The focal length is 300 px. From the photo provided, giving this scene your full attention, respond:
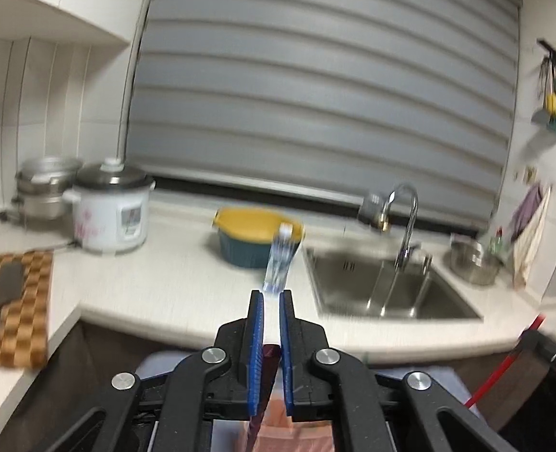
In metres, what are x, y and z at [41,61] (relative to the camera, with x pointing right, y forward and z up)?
(-0.825, 0.659, 0.573)

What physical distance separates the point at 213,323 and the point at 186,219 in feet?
1.875

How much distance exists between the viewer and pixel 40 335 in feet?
1.230

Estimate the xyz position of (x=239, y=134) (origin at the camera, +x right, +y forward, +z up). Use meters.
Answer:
(-0.137, 1.023, 0.330)

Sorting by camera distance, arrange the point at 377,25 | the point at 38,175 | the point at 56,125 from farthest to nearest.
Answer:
the point at 377,25 → the point at 56,125 → the point at 38,175

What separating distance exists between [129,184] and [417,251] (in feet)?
3.629

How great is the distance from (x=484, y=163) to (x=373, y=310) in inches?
33.01

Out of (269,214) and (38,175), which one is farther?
(269,214)

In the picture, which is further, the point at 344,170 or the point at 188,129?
the point at 344,170

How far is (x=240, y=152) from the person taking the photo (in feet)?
3.435

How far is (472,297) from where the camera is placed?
884mm

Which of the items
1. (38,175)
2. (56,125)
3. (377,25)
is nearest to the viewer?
(38,175)

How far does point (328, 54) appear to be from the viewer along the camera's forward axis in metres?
0.933

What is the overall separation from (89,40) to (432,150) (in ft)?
4.556

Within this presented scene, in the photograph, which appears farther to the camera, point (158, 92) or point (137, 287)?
point (158, 92)

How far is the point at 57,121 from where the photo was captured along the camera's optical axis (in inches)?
32.07

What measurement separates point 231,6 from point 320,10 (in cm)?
32.7

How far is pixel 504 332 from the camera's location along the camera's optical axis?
684 millimetres

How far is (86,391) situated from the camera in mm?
556

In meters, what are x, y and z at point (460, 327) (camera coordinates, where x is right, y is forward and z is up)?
(0.526, 0.698, -0.294)

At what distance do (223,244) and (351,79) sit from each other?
738mm

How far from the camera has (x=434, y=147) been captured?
1.065 metres

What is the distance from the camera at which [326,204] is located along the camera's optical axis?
46.03 inches
